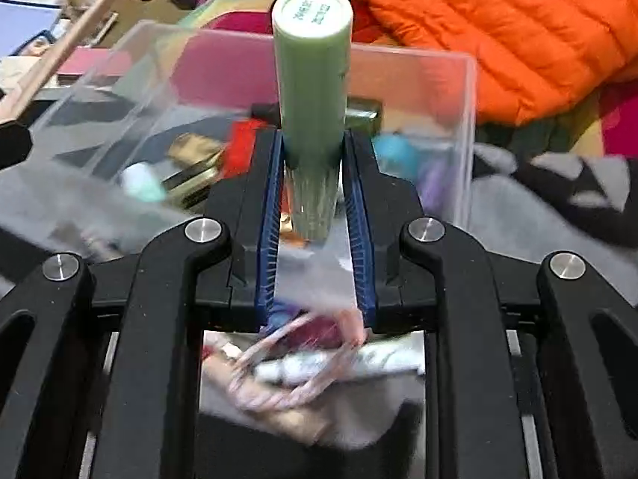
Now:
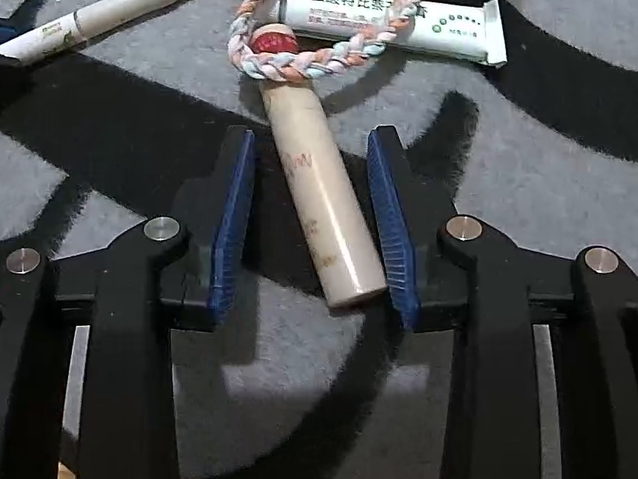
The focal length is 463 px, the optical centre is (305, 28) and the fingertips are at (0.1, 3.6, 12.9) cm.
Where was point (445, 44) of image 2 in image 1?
[379, 371]
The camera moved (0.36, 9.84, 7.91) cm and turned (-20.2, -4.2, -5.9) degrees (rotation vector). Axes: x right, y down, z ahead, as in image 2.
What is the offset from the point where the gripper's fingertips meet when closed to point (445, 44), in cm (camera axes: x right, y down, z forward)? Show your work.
Match in image 1: (379, 371)
Lens distortion: too large to triangulate
Depth ~ 14.2 cm
Right of the camera = (x - centre x) * depth / focal length = (445 - 305) * 14.2 / 463 = 4.3 cm
Down from the camera = (y - centre y) * depth / focal length = (44 - 28) * 14.2 / 463 = 0.5 cm
From the fingertips = (right, down, depth) - fingertips = (4.3, 0.5, 14.2) - (0.1, 3.6, 12.9) = (4.2, -3.1, 1.3) cm
Between the fingers? no
